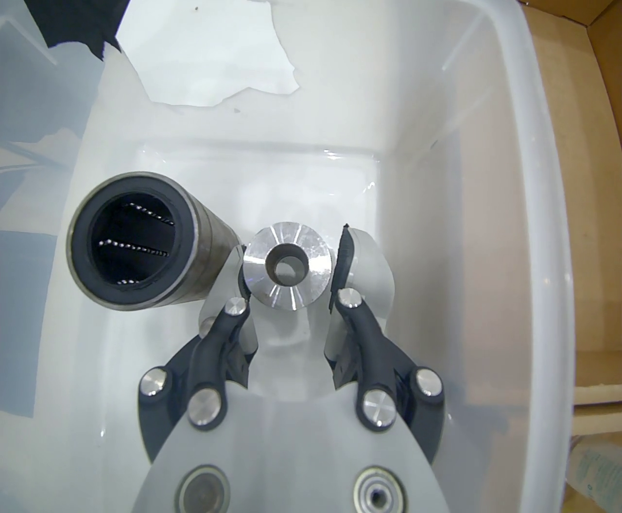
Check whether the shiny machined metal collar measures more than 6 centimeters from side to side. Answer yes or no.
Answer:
no
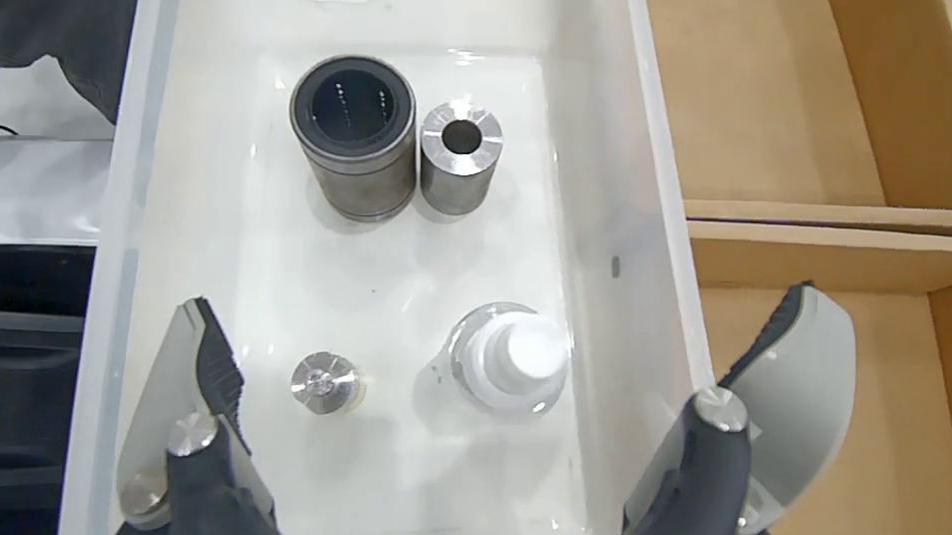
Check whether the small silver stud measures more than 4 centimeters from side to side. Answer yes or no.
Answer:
no
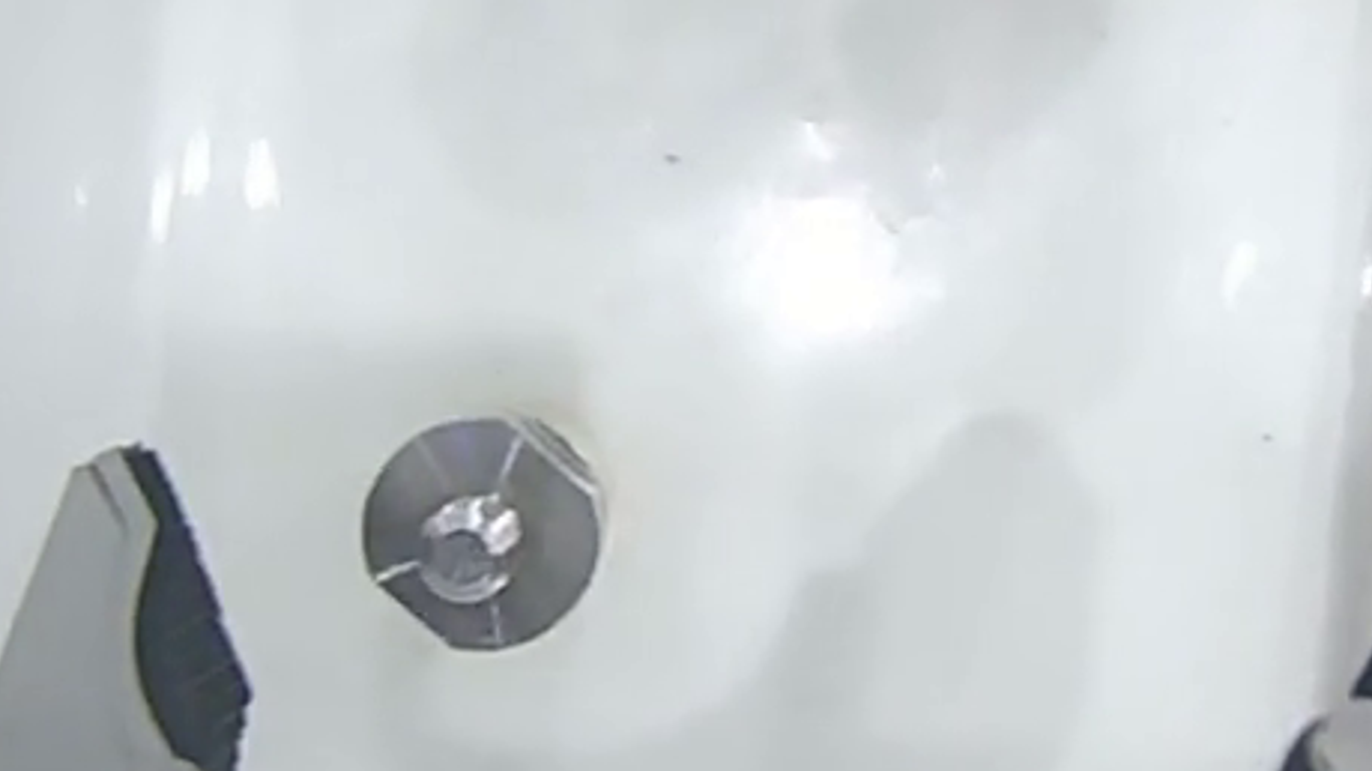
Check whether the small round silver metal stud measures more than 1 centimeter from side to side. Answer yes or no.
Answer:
yes
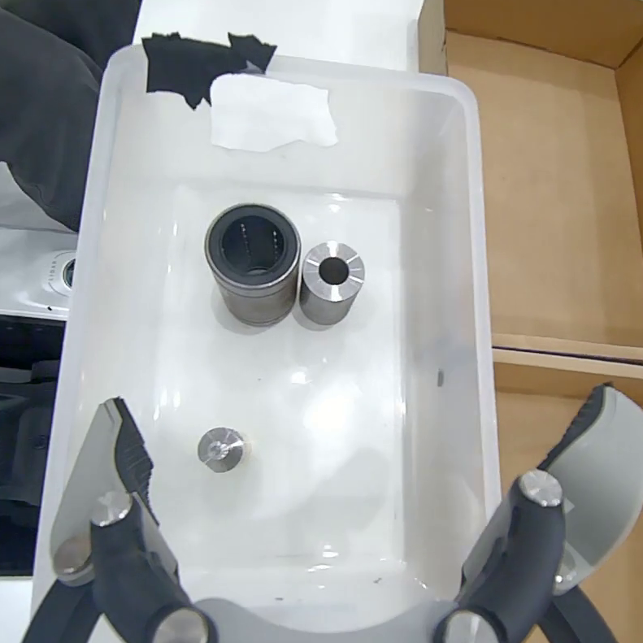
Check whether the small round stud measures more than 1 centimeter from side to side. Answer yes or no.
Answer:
yes
